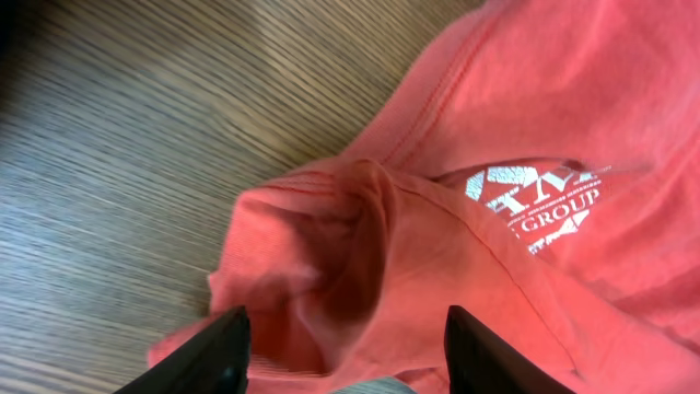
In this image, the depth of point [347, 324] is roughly 15.5 cm.
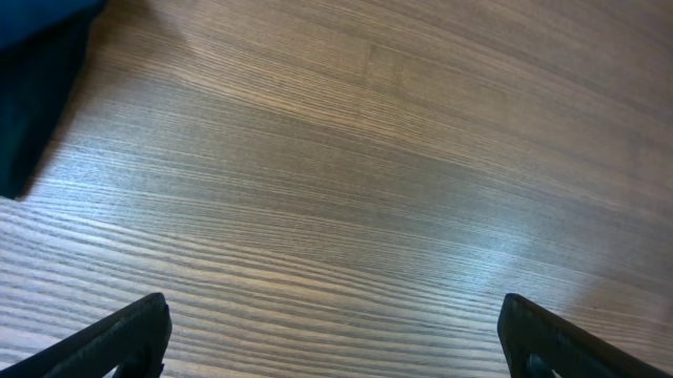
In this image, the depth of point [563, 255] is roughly 36.9 cm.
